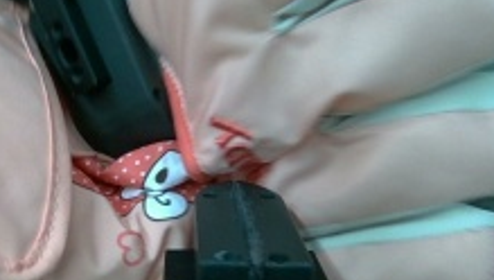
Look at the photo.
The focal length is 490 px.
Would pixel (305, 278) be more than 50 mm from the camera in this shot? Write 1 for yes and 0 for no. 1
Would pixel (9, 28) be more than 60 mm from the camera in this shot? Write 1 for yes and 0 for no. 1
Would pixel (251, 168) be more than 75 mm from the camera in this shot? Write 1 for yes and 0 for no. 1
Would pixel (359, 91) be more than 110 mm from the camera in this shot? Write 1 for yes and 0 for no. 0
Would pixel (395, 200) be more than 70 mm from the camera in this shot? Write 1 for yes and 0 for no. 1
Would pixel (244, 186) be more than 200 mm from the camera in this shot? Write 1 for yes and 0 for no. 0
